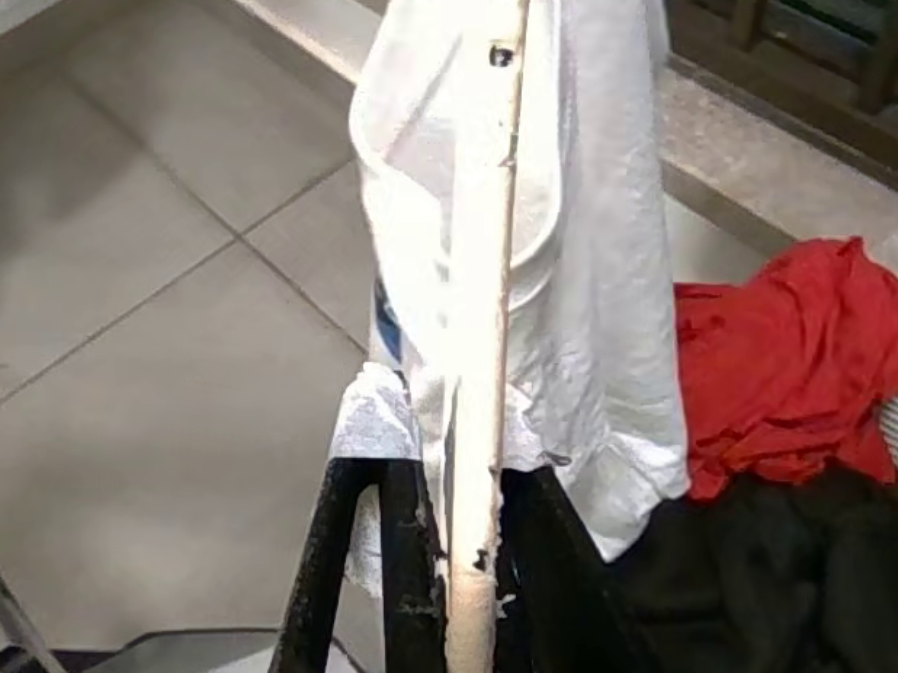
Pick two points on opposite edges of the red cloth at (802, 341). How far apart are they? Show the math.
Physical size ≈ 16.2 cm
Endpoints: (795, 246), (814, 475)
Size in pixels = √((814 − 795)² + (475 − 246)²) = 230 px
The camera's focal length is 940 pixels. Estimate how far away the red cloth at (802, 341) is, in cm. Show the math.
Depth = focal length × physical size ÷ size in pixels = 940 × 16.2 ÷ 230 = 66.2 cm
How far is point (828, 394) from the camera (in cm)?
60.6
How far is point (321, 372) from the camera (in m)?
1.147
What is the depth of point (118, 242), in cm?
133.9
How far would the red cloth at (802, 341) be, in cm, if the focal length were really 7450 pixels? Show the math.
Depth = focal length × physical size ÷ size in pixels = 7450 × 16.2 ÷ 230 = 524.7 cm
